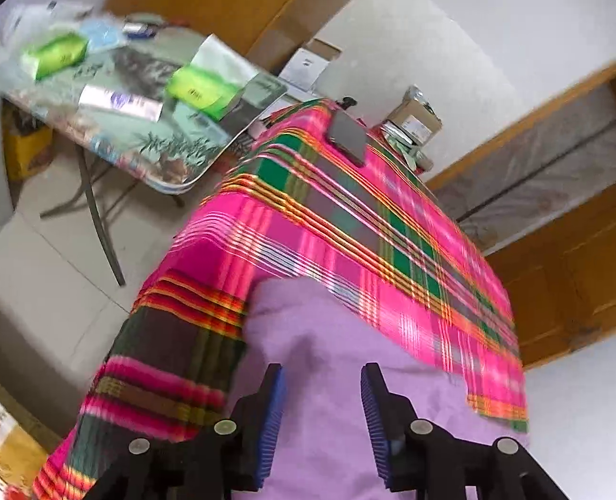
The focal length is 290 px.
the camera and point (411, 85) more than 650 mm apart? -> Yes
Between point (401, 175) and point (322, 247), what's closest to the camera? Answer in a sentence. -> In the depth comparison of point (401, 175) and point (322, 247), the closer one is point (322, 247).
Between point (409, 457) and point (444, 119), how much farther out is the latter? Use mm. Answer in a sentence. -> Seen from the camera, point (444, 119) lies further off than point (409, 457) by about 1151 mm.
Depth order question: does point (256, 107) come after point (300, 480) going away from the camera? -> Yes
Estimate how far point (409, 457) lies from point (411, 85) in the physical scene. Use mm. Answer in a sentence. -> Measured in 3D, the distance from point (411, 85) to point (409, 457) is 1470 mm.
